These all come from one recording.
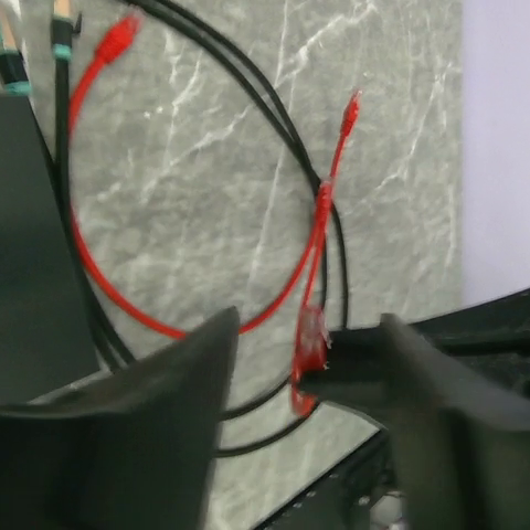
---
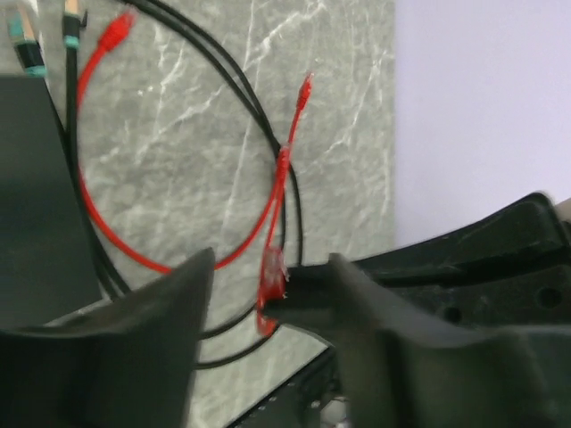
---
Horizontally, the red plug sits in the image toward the left.
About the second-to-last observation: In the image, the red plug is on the left.
